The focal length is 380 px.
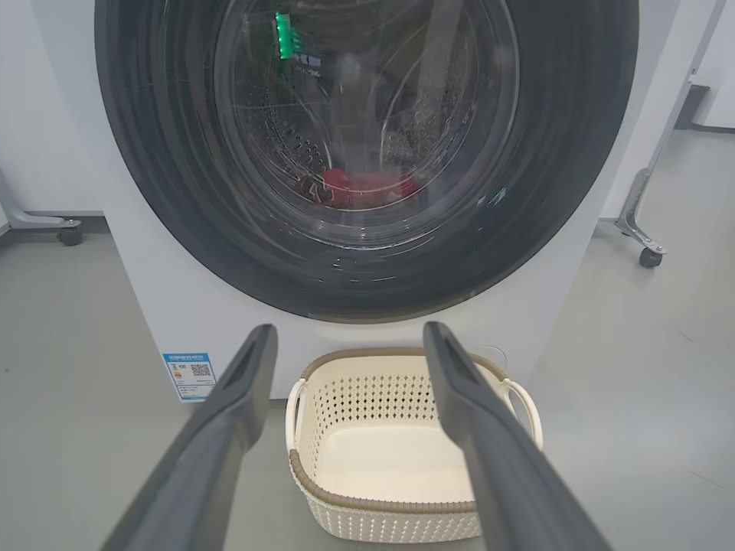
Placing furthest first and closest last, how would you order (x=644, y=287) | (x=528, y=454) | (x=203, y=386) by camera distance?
(x=644, y=287) → (x=203, y=386) → (x=528, y=454)

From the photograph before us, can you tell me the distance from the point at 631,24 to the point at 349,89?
9.79 inches

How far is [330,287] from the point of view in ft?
1.386

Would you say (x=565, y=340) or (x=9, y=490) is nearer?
(x=9, y=490)

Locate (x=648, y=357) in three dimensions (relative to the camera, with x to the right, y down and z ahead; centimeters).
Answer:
(53.9, 15.9, 74.7)

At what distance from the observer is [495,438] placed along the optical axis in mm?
67

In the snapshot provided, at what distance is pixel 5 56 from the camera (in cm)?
69.6

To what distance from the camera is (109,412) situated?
0.557 metres

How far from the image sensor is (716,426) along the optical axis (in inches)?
24.38

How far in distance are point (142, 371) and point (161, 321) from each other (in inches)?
9.30

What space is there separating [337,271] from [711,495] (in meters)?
0.595

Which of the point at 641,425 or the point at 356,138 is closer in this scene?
the point at 356,138

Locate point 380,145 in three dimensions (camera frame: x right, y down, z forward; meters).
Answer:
(0.014, -0.150, 0.435)

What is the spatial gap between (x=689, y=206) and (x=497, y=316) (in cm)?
142.5

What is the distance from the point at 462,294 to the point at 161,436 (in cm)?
47.2

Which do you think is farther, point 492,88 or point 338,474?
point 338,474

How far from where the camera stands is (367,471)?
0.509 m

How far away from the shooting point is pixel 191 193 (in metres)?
0.355

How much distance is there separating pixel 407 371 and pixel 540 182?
29.6 cm

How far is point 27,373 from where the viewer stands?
1.984 feet

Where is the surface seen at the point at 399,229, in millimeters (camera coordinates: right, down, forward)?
(36, -52, 439)

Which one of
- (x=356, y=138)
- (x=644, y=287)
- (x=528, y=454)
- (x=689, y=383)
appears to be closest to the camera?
(x=528, y=454)

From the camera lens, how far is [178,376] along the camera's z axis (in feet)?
1.709
